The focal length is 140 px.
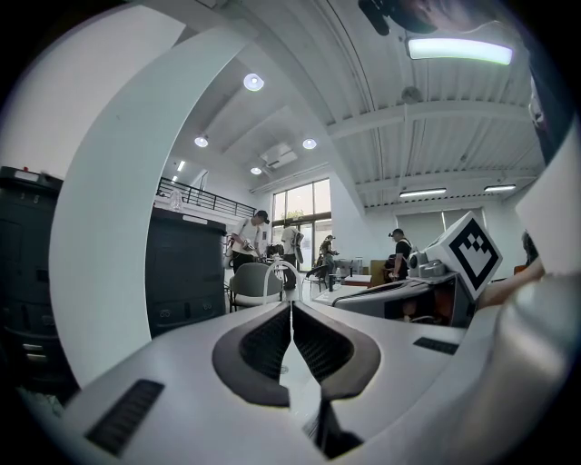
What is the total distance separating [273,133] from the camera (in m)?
4.286

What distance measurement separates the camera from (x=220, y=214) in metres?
6.041

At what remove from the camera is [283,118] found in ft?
11.934

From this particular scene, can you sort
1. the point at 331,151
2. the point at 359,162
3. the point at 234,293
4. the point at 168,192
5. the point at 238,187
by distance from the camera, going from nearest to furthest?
the point at 234,293
the point at 331,151
the point at 359,162
the point at 168,192
the point at 238,187

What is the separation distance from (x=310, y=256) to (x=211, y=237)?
5.352 meters

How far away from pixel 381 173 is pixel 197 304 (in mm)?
3652

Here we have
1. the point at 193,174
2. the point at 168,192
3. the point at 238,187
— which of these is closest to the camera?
the point at 168,192

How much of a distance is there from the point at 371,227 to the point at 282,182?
4526 mm

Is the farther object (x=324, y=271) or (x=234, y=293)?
(x=324, y=271)

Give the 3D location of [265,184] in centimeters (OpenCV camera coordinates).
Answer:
(-127.8, -253.5, 688.6)

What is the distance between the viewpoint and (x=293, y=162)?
599.4 centimetres

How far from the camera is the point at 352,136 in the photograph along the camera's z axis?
69.52 inches

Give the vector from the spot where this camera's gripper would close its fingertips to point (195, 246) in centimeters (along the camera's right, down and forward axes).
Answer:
(-49.6, 1.6, 51.8)

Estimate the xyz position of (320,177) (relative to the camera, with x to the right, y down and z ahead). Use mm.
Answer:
(1331, -2477, 5771)

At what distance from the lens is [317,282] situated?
284.3cm

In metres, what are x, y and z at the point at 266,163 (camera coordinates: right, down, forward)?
(-1.071, -3.158, 5.808)

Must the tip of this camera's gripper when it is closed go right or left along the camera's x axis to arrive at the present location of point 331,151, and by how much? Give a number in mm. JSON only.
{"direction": "right", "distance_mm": 629}

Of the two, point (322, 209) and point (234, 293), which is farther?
point (322, 209)

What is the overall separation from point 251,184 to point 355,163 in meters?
6.421

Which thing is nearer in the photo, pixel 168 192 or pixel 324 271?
pixel 324 271

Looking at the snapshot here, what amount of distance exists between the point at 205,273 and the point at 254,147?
5912 mm

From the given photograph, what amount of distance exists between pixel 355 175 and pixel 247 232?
2.638m

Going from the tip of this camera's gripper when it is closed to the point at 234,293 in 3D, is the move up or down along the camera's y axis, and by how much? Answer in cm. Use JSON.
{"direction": "down", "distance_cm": 53.6}

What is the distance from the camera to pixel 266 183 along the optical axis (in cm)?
694.9

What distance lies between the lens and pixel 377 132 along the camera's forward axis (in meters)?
1.570

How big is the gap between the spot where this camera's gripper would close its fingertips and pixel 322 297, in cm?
120.6

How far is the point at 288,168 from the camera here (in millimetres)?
6172
